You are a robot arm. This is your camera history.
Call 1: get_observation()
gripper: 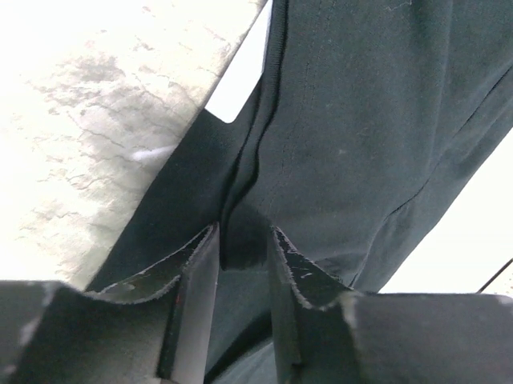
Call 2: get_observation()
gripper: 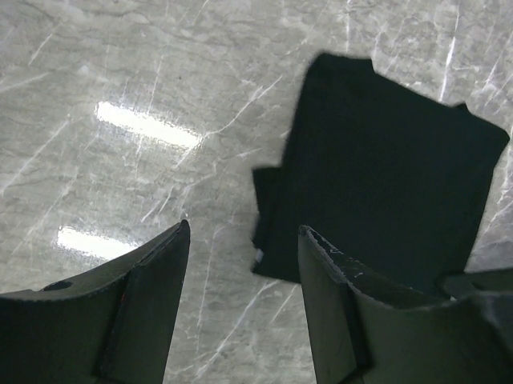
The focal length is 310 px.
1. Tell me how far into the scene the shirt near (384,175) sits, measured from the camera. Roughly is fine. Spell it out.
thirty-three centimetres
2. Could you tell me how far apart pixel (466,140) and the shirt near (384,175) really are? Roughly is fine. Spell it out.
eleven centimetres
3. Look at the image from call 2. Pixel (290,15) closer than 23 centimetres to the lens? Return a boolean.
false
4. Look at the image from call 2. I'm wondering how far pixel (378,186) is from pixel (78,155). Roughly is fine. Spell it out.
twenty-nine centimetres
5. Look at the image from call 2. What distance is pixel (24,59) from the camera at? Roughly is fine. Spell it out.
twenty-five centimetres
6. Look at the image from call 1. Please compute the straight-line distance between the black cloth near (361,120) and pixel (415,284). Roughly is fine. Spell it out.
twenty-seven centimetres
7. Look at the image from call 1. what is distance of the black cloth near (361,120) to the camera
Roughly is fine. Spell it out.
fifteen centimetres
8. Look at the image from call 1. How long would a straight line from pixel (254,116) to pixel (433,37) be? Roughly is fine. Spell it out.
nine centimetres
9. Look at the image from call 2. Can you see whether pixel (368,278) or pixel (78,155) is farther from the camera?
pixel (78,155)
